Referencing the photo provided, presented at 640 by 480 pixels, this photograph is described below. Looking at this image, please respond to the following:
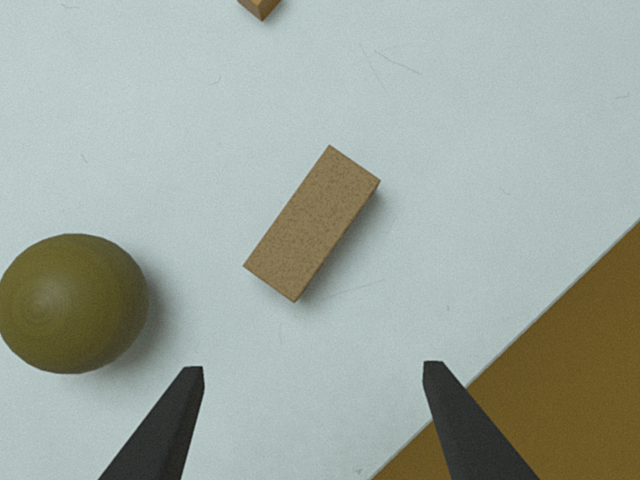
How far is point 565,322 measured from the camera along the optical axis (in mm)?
1112

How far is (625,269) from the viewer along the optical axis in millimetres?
1114

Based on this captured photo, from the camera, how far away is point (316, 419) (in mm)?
282

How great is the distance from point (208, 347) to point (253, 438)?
0.053 m

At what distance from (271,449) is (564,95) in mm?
246

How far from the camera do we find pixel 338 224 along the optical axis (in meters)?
0.258

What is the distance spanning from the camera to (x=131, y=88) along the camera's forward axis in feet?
0.968

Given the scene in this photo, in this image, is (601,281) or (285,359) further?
(601,281)

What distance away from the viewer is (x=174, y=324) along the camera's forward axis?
0.287 metres

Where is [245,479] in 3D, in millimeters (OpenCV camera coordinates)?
(-39, 126, 282)

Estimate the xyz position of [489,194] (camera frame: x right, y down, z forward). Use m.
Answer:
(0.091, -0.024, 0.286)

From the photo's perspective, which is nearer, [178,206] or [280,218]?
[280,218]

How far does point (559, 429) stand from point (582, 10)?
1.020 meters

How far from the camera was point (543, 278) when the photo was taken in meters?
0.283

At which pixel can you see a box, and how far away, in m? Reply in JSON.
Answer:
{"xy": [312, 224], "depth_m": 0.258}

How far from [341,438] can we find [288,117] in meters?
0.174

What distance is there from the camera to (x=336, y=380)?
283 mm

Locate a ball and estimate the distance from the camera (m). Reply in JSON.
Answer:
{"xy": [71, 304], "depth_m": 0.225}

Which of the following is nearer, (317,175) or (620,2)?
(317,175)
